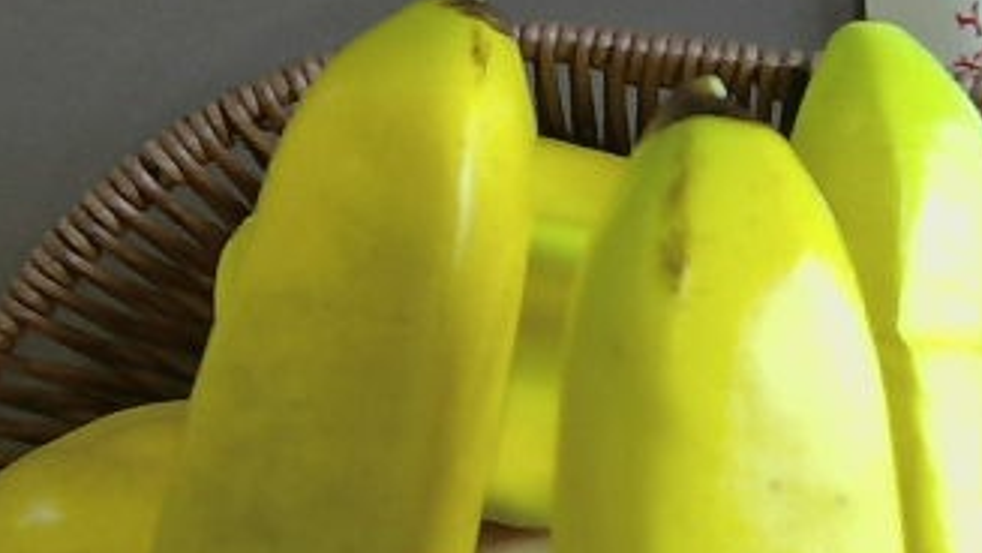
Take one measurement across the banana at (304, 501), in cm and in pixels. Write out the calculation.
Physical size ≈ 4.1 cm
Edge pixels: (170, 484), (474, 524)
Size in pixels = sqrt((474 - 170)^2 + (524 - 484)^2) = 307 px
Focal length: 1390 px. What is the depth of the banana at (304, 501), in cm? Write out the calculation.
Depth = focal length * physical size / size in pixels = 1390 * 4.1 / 307 = 18.6 cm
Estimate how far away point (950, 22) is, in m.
0.28
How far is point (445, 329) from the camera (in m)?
0.18
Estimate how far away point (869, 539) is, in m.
0.14
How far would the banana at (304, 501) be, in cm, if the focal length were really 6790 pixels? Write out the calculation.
Depth = focal length * physical size / size in pixels = 6790 * 4.1 / 307 = 90.7 cm
